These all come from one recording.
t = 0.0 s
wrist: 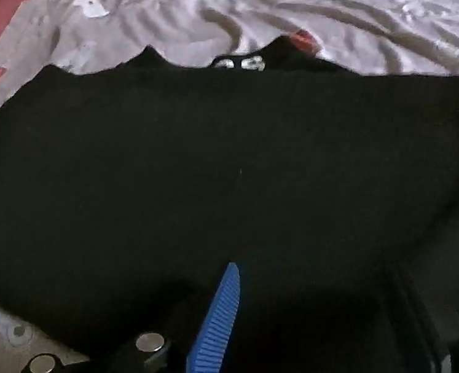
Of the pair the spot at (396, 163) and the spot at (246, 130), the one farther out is the spot at (246, 130).
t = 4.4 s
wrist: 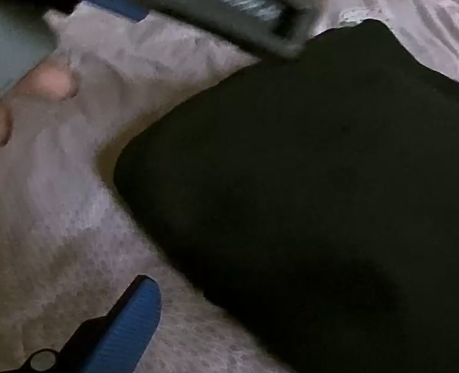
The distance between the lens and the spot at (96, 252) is 16.9 cm.
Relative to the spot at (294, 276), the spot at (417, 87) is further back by 7.0 cm.
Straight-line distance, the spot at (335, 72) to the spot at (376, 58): 3.9 cm.
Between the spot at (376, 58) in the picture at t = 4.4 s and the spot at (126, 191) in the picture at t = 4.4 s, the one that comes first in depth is the spot at (126, 191) in the picture at t = 4.4 s.
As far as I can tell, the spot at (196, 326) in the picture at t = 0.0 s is 8.6 cm from the camera.
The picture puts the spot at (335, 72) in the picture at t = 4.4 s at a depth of 21.1 cm.
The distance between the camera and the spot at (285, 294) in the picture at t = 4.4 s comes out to 14.0 cm.
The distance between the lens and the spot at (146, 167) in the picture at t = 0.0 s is 21.3 cm.
